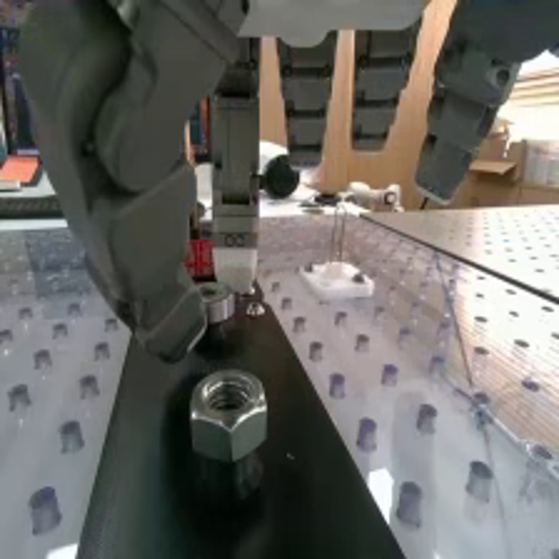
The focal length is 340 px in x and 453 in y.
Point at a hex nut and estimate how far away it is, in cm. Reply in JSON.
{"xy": [243, 422], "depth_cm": 7.9}
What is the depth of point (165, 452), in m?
0.094
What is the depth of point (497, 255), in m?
0.298
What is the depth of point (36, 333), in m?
0.170
